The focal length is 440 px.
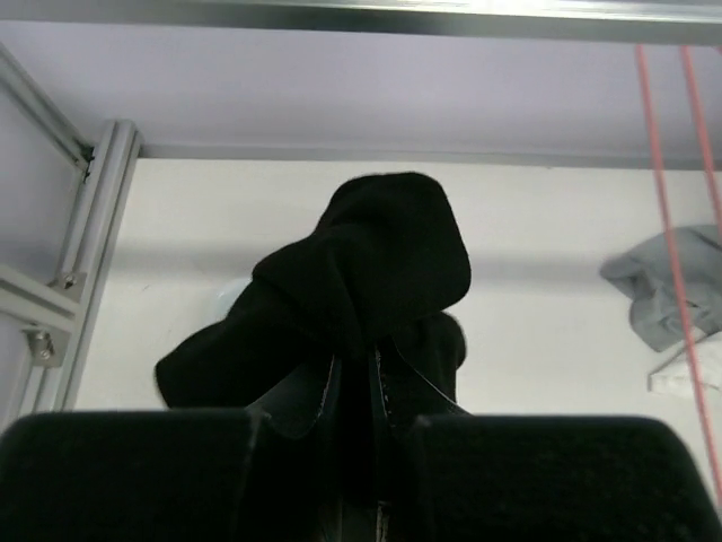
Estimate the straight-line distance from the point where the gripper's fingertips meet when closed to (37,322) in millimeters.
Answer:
499

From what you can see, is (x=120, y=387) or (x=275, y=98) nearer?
(x=120, y=387)

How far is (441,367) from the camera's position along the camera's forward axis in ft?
0.49

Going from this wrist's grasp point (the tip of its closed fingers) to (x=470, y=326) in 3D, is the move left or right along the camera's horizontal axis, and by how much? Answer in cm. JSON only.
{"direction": "right", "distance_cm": 14.6}

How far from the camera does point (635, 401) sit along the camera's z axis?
572 millimetres

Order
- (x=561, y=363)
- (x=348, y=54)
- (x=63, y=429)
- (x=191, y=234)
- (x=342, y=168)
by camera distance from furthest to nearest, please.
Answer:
(x=342, y=168) > (x=191, y=234) > (x=561, y=363) > (x=348, y=54) > (x=63, y=429)

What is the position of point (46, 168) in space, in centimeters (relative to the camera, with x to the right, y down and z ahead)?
(-45.7, -15.7, 63.1)

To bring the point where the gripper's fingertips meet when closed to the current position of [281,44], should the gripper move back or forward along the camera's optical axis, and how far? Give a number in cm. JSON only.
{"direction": "forward", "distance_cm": 37.6}

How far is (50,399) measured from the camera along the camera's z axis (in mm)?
515

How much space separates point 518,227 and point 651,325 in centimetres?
22.3

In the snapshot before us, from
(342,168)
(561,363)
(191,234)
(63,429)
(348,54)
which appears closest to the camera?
(63,429)

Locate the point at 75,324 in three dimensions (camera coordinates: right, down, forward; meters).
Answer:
(-0.356, 0.057, 0.539)

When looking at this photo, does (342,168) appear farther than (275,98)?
Yes

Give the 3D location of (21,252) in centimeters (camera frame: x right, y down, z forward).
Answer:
(-45.2, -3.4, 57.8)

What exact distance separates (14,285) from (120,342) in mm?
156

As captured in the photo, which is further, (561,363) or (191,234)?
(191,234)

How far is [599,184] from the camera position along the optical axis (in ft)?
2.26

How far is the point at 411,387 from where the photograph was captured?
88 mm

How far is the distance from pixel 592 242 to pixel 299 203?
0.44 m

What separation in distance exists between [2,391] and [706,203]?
1.01 meters

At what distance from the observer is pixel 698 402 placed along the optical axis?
1.831 ft

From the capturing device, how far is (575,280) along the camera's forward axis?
2.063 ft

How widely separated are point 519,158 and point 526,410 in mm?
387

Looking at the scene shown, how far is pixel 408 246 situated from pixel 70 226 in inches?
25.56

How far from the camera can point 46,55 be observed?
1.776 ft

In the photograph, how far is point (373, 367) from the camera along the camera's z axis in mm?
101

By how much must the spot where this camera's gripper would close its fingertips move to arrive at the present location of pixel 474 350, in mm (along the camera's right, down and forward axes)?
(148, 79, 437)
